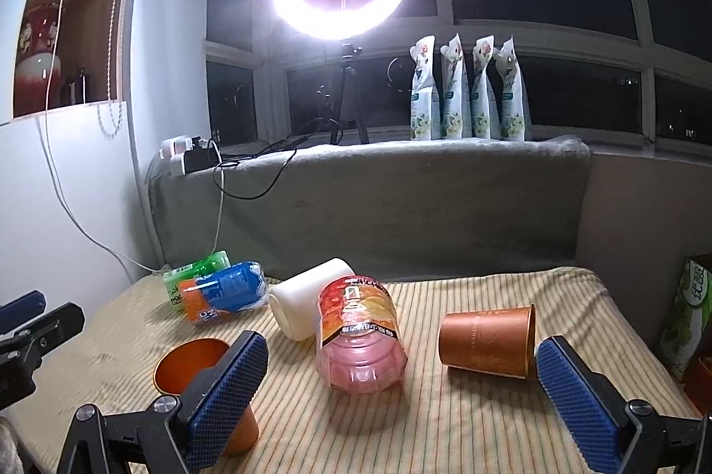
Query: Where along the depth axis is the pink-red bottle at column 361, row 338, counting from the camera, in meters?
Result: Somewhere near 0.257 m.
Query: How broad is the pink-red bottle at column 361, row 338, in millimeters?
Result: I'd put it at 72 mm.
